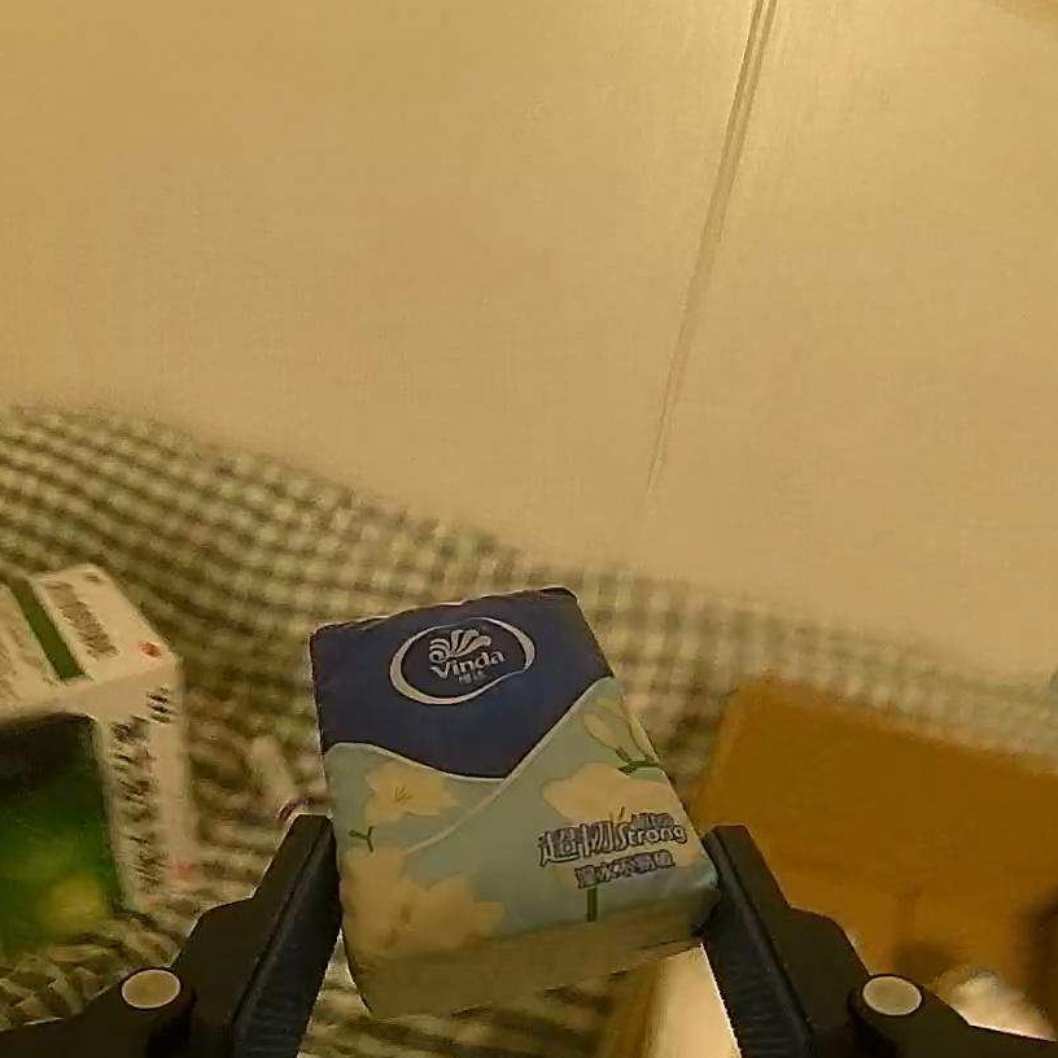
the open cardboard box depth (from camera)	301 mm
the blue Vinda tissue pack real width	47 mm
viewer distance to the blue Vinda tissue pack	111 mm
